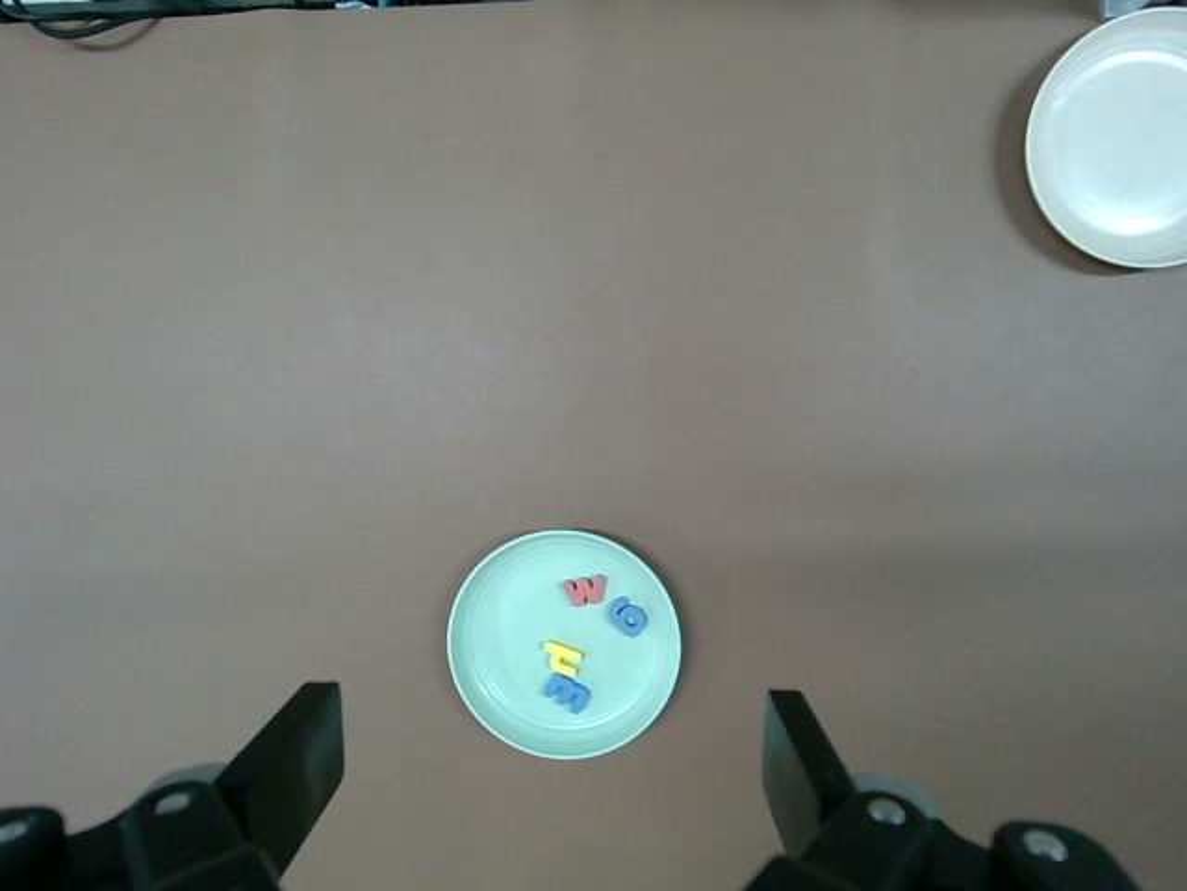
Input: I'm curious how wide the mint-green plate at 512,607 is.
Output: 0.200m
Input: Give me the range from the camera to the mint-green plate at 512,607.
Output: 0.637m
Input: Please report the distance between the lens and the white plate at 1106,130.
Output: 0.582m
